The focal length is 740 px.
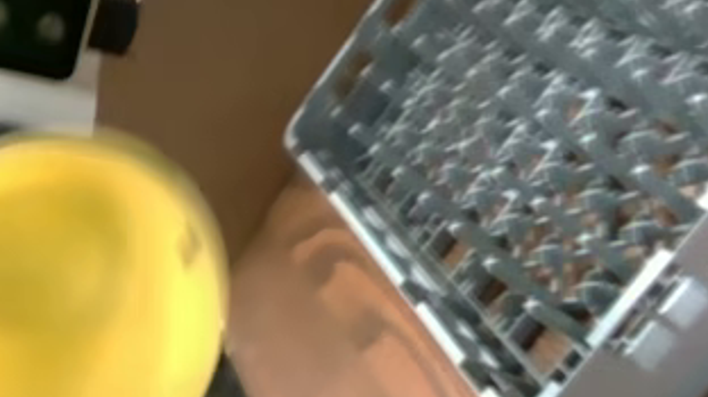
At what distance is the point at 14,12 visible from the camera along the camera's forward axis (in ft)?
0.78

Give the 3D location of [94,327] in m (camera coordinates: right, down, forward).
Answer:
(-0.063, 0.031, 0.177)

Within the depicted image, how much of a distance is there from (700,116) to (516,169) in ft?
0.53

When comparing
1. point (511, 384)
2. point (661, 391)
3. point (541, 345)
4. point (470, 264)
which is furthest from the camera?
point (470, 264)

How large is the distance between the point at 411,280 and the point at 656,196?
18.3 cm

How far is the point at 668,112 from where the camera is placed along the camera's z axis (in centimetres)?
53.9

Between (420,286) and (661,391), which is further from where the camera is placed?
(420,286)

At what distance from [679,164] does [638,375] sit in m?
0.16

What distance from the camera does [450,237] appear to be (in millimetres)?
670

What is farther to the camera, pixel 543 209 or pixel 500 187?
pixel 500 187

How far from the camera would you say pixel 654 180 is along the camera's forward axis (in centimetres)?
51.4

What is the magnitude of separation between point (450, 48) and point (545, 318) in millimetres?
341

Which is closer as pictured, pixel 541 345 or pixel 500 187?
pixel 541 345

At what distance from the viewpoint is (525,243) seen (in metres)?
0.59

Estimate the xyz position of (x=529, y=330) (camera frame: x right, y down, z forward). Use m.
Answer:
(0.133, 0.099, 0.559)

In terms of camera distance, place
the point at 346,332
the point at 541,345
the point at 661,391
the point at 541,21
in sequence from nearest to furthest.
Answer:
the point at 661,391 < the point at 541,345 < the point at 541,21 < the point at 346,332

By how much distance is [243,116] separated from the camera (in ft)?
3.07

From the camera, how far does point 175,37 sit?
876mm

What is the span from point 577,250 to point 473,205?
0.402 feet

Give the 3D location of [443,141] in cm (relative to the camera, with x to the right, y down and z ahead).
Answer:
(8.6, -5.5, 71.3)

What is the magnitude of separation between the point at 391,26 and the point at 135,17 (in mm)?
557

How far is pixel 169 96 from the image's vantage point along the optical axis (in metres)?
0.90

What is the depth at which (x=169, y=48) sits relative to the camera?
87.7 centimetres
